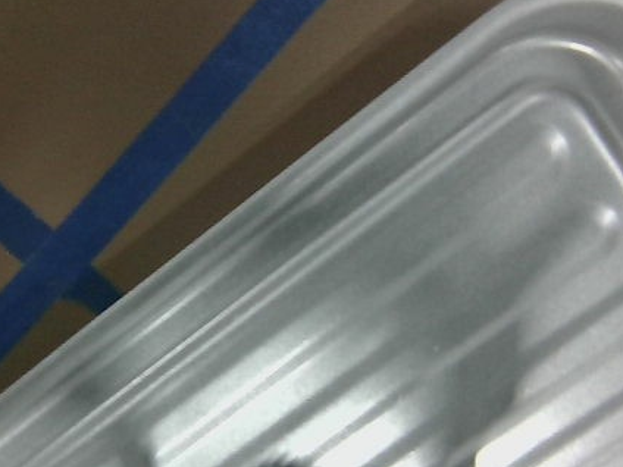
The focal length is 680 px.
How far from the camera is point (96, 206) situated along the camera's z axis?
0.457ft

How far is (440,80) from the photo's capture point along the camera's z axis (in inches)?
5.25

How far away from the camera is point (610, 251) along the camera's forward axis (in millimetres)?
148

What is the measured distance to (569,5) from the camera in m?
0.129

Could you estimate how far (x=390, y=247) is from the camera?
0.144 meters

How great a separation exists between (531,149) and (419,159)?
0.075ft

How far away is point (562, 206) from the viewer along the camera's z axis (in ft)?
0.479

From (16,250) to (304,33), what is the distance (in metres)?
0.074

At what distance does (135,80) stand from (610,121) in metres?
0.096

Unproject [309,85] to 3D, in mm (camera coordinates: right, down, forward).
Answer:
(-1, -30, 140)

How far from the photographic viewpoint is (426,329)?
0.484 feet

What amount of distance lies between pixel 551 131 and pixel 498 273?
0.031 metres

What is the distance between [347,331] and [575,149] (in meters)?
0.059

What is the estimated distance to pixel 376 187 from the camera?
0.142 metres

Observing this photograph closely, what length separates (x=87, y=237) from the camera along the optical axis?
0.460ft

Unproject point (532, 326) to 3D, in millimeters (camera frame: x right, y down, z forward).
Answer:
(47, 20, 149)

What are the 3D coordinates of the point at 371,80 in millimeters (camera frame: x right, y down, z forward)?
(12, -31, 141)

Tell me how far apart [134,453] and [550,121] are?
0.112 metres
